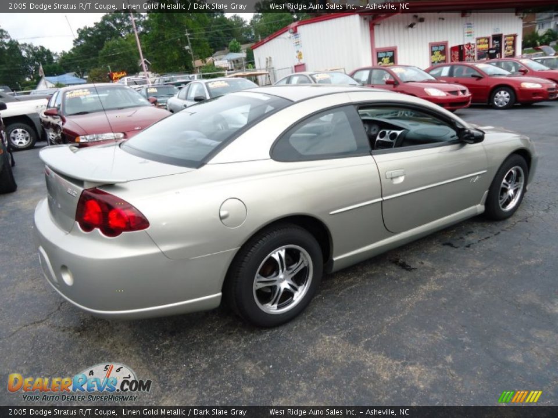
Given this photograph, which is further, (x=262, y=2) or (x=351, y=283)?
(x=262, y=2)

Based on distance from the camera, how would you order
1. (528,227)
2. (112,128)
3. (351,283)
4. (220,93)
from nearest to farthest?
(351,283)
(528,227)
(112,128)
(220,93)

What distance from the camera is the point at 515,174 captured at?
13.1 feet

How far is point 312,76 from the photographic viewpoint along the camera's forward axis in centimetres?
1098

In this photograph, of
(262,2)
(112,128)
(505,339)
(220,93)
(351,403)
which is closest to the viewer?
(351,403)

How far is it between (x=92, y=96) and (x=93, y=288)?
6.27 meters

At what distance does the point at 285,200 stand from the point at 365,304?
3.19ft

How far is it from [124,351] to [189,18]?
163ft

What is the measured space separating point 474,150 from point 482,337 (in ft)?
5.61

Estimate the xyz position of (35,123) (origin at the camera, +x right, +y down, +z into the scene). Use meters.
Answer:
(-5.94, -2.09, 9.93)

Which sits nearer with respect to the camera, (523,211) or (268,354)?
(268,354)

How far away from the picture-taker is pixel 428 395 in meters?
2.00

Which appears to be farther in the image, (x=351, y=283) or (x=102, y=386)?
(x=351, y=283)

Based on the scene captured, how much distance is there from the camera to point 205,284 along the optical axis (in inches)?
87.3

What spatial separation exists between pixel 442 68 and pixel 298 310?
12.9m

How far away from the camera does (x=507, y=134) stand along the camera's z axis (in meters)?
3.87

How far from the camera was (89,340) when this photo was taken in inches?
99.2

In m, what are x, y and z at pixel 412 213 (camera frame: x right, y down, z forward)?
(1.01, 0.04, 3.07)

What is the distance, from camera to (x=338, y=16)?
18.1 metres

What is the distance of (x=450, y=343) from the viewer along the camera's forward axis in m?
2.33

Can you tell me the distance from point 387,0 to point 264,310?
19.1 meters

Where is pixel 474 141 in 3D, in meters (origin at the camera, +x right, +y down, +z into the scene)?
(1.60, -0.55, 3.34)

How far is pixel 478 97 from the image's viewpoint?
12609 millimetres
